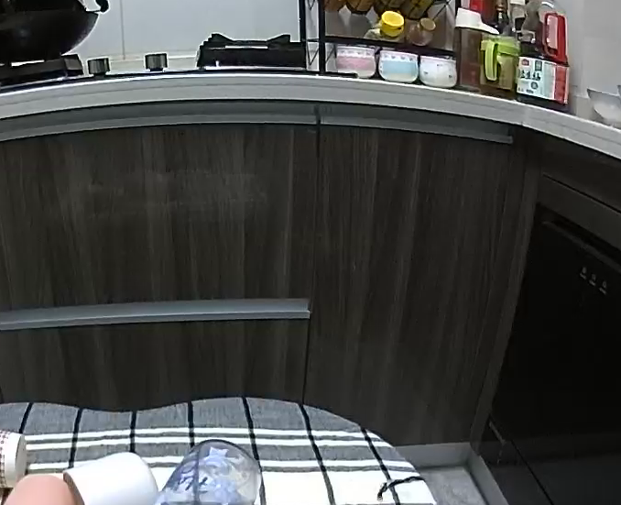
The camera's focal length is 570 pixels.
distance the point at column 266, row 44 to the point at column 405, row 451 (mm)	904
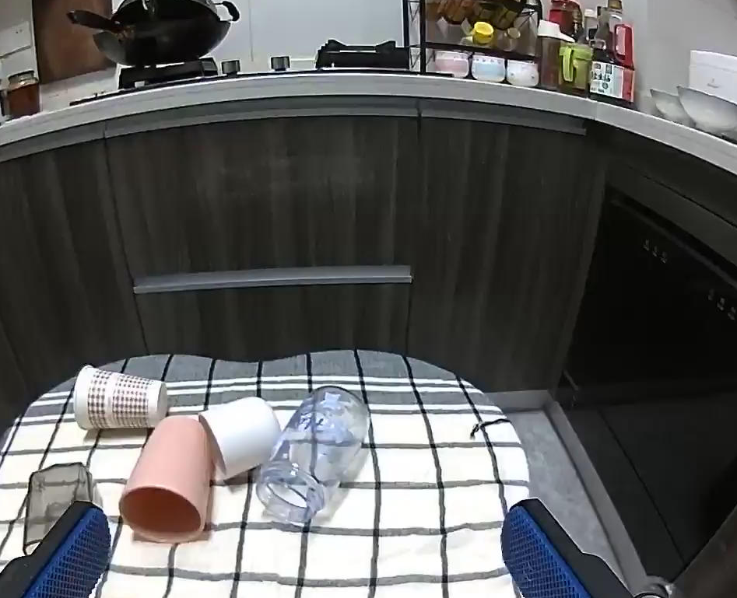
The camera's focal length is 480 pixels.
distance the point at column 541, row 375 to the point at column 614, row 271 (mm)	383
